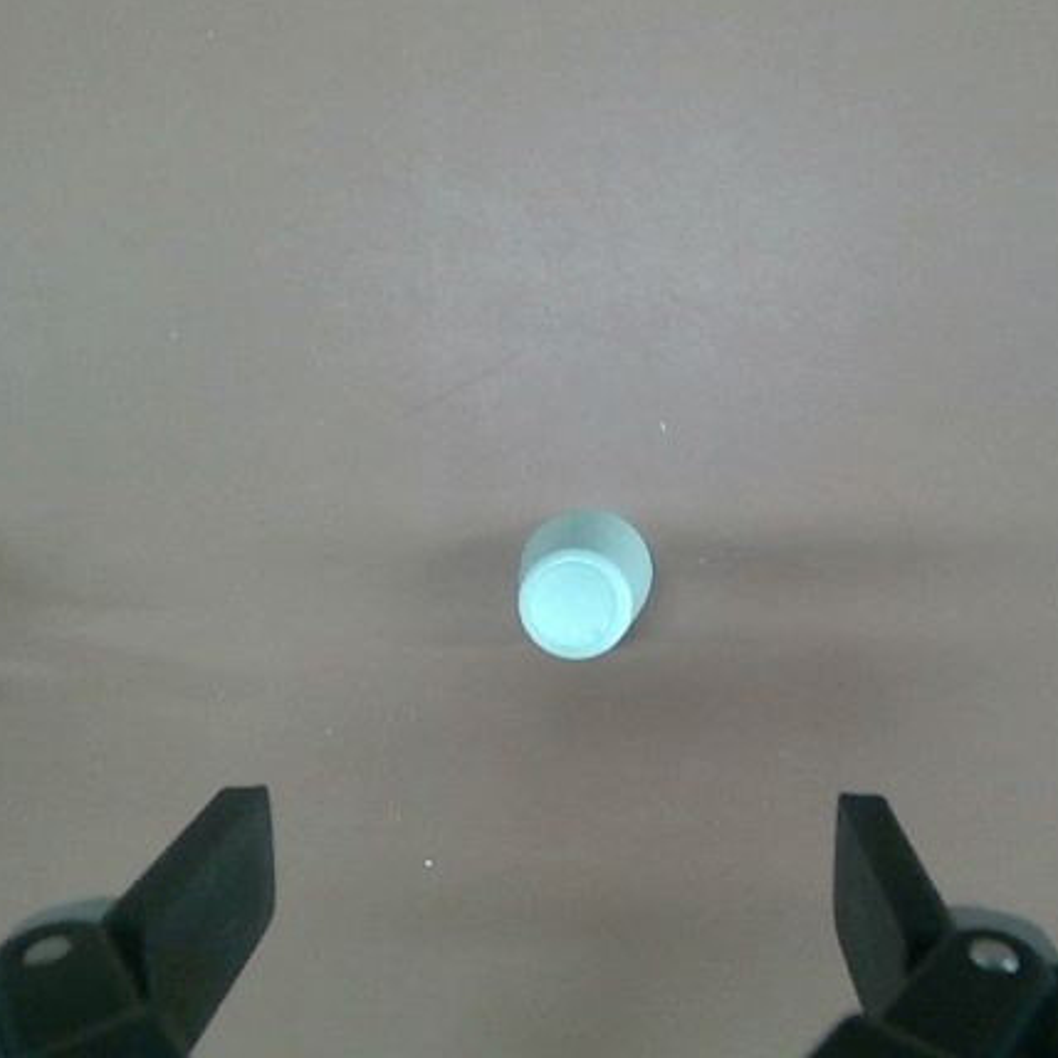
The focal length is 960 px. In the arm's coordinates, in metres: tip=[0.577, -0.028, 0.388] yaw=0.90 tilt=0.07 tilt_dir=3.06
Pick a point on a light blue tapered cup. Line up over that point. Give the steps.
Light blue tapered cup: pixel (584, 562)
Where the gripper would land: (625, 537)
Error right in the picture ≈ -0.019 m
Error up in the picture ≈ -0.005 m
Picture right, in the arm's axes = (cos(yaw), sin(yaw)) = (cos(0.90), sin(0.90)) = (0.622, 0.783)
Picture up, in the arm's axes = (-sin(yaw), cos(yaw)) = (-0.783, 0.622)
Move = error right · picture right + error up · picture up = -0.019 · (0.622, 0.783) + (-0.005) · (-0.783, 0.622) = (-0.008, -0.018) m
Goal = tip + move = (0.577, -0.028) + (-0.008, -0.018) = (0.569, -0.046) m
Length of the move = √((-0.008)² + (-0.018)²) = 0.01970 m
Lined up already (within 0.02 m)? 0.01970 < 0.02, so yes
